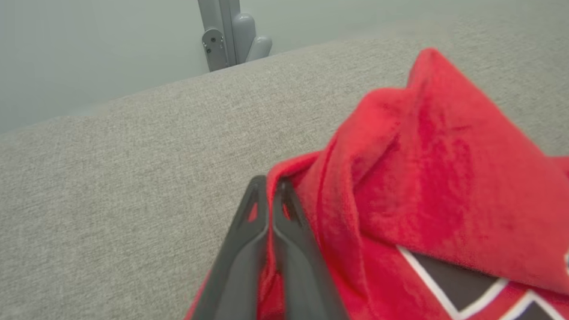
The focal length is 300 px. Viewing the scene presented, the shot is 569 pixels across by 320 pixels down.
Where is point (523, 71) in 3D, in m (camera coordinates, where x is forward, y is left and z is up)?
(0.232, -0.180, 0.067)

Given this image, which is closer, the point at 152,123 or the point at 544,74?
the point at 152,123

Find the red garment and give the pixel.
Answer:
(447, 191)

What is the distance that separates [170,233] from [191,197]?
0.074 ft

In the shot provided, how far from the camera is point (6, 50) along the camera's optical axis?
371 mm

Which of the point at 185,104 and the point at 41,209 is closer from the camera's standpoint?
the point at 41,209

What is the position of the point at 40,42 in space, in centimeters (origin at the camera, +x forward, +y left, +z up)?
(38.4, 34.3, 16.8)

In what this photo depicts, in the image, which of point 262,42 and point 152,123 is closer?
point 152,123

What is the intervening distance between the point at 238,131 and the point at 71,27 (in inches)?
14.81

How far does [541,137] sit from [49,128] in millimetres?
333

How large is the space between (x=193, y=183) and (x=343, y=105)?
0.112 metres

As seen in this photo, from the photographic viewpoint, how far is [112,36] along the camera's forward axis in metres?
0.424

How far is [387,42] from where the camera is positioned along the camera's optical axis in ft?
0.854

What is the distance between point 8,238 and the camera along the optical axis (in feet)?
0.465

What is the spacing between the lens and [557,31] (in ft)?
0.896

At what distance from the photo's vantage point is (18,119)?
0.447m

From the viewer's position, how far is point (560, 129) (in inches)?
7.67

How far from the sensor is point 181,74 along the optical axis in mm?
523
